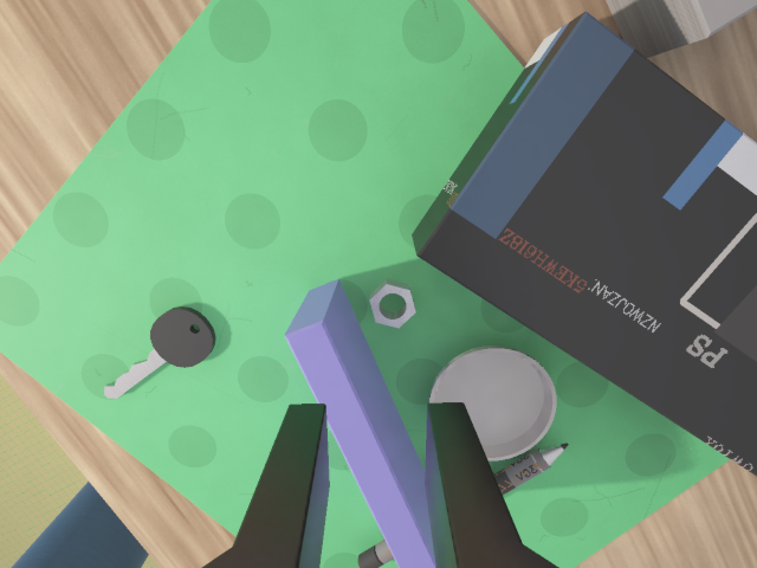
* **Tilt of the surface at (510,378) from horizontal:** 0°
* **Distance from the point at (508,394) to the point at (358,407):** 7.8 cm
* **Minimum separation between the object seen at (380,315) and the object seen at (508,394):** 2.6 cm
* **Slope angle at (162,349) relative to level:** 2°
